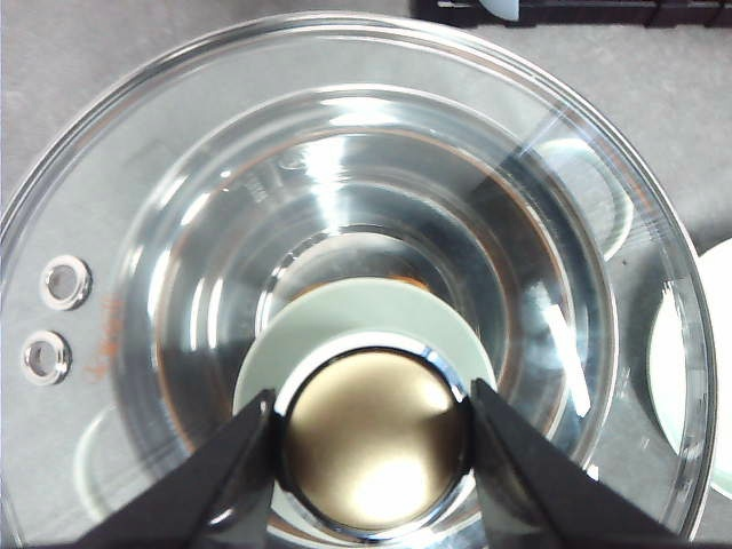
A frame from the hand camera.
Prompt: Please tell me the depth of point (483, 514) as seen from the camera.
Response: It's about 0.107 meters away.

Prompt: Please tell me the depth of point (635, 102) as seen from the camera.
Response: It's about 0.416 meters away.

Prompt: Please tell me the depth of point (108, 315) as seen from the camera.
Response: It's about 0.229 meters away.

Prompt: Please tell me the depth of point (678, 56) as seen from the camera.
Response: It's about 0.422 meters away.

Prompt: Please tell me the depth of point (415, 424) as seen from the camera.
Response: It's about 0.111 meters away.

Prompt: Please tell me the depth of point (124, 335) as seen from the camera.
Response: It's about 0.240 meters away.

